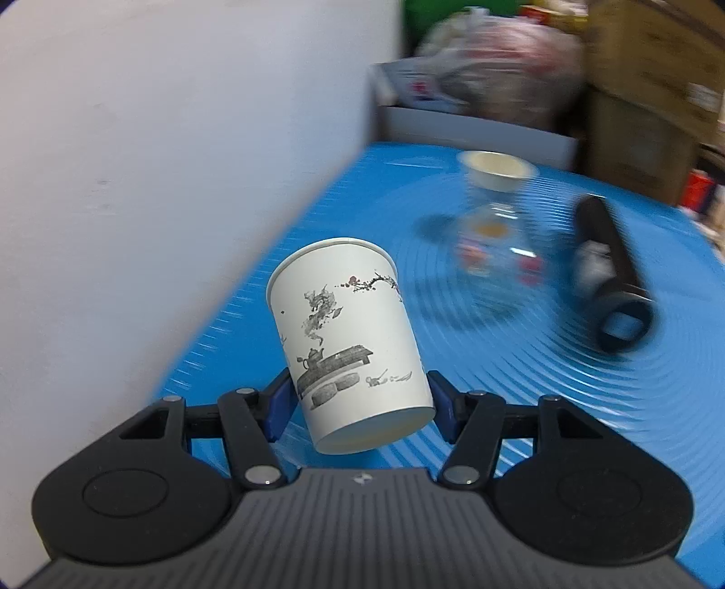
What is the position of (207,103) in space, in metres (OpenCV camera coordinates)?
(-0.129, -0.156, 0.220)

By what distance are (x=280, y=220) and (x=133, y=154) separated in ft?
0.674

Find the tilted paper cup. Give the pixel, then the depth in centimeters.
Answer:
(349, 335), 11.9 centimeters

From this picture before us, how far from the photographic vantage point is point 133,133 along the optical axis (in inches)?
6.57

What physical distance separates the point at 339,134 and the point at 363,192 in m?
0.117

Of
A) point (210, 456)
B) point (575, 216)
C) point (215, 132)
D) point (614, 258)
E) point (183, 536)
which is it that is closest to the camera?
point (183, 536)

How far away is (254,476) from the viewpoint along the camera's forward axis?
59mm

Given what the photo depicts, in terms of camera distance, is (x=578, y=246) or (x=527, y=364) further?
(x=578, y=246)

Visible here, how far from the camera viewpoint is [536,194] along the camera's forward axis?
1.362 ft

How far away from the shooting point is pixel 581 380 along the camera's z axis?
8.06 inches

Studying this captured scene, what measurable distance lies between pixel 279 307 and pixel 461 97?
1.859 feet

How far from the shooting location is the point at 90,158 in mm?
142

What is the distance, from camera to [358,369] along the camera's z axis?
11.4 cm

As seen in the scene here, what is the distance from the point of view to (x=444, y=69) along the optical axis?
520 mm

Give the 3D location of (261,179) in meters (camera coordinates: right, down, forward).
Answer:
(-0.107, -0.117, 0.318)

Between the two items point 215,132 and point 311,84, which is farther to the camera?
point 311,84

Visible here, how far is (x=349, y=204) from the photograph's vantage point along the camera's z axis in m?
0.394

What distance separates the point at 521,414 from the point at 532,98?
1.975 ft
